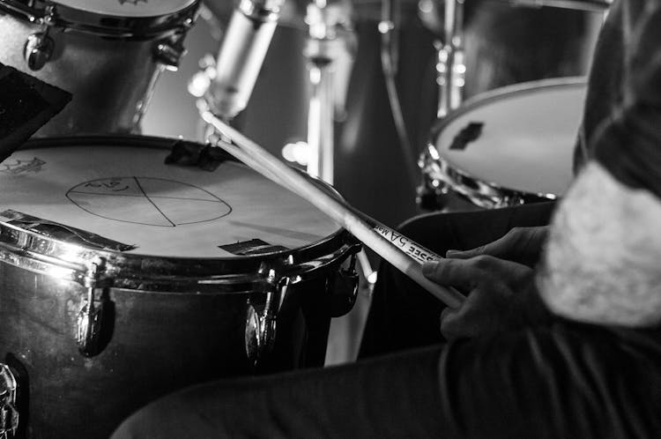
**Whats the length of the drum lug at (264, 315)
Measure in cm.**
10

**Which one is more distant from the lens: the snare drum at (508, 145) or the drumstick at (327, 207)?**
snare drum

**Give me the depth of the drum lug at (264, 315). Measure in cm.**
146

